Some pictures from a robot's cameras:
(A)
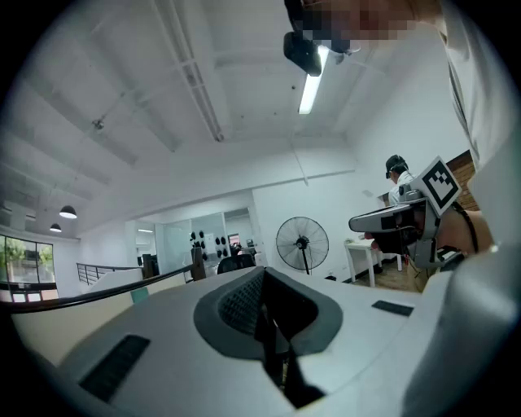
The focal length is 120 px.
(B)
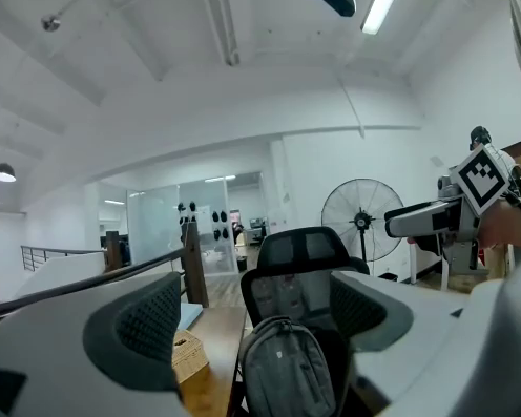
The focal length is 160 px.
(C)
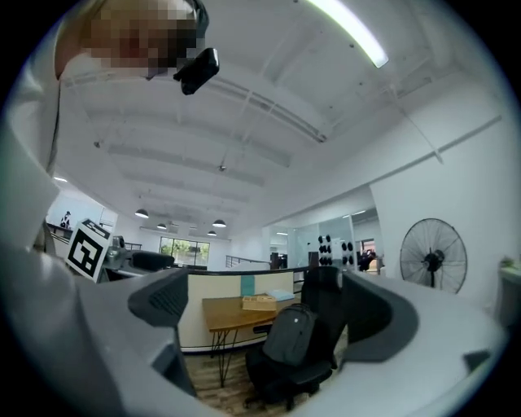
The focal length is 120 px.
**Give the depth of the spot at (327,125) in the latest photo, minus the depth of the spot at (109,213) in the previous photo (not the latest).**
-1.39 m.

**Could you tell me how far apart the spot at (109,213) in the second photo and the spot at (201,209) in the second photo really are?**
Approx. 2.62 m.

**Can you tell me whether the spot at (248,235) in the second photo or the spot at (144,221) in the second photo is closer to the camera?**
The spot at (144,221) in the second photo.

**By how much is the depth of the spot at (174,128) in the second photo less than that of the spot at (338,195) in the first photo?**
0.47 m.

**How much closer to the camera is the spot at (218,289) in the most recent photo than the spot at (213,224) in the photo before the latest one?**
2.43 m.

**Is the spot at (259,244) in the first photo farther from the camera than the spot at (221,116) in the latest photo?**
Yes.

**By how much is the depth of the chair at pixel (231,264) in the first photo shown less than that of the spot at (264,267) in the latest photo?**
2.30 m.

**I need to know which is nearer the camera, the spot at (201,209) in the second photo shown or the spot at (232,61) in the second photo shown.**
The spot at (232,61) in the second photo shown.

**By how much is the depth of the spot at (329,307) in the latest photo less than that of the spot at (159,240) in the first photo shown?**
2.98 m.

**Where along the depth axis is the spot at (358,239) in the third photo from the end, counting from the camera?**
Approx. 1.92 m.

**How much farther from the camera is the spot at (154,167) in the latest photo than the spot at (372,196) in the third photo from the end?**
1.21 m.

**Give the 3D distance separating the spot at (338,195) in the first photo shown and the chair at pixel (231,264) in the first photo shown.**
Approx. 2.28 m.

